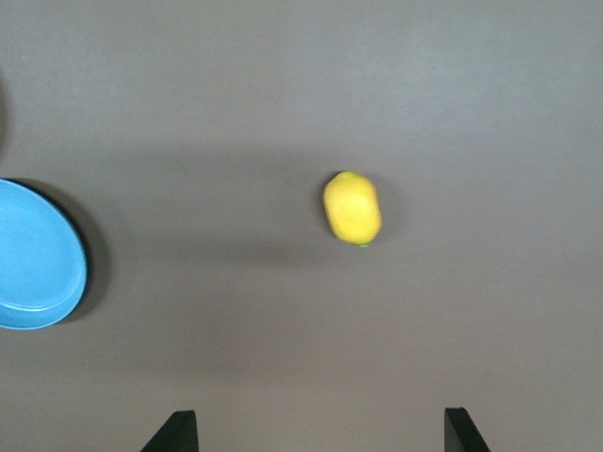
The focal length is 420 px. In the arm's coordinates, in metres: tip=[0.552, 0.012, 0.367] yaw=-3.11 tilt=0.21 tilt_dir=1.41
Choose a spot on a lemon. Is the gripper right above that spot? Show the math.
Lemon: pixel (350, 199)
Going straight down, the gripper lands at: (348, 223)
Gap right in the image ≈ 0.003 m
Gap up in the image ≈ 0.026 m
Image right, in the arm's axes = (cos(yaw), sin(yaw)) = (cos(-3.11), sin(-3.11)) = (-1.000, -0.032)
Image up, in the arm's axes = (-sin(yaw), cos(yaw)) = (0.032, -1.000)
Move = gap right · image right + gap up · image up = 0.003 · (-1.000, -0.032) + 0.026 · (0.032, -1.000) = (-0.002, -0.026) m
New position = tip + move = (0.552, 0.012) + (-0.002, -0.026) = (0.550, -0.014) m
Distance to move = √((-0.002)² + (-0.026)²) = 0.026 m
Lined up (within 0.02 m)? 0.026 ≥ 0.02, so no
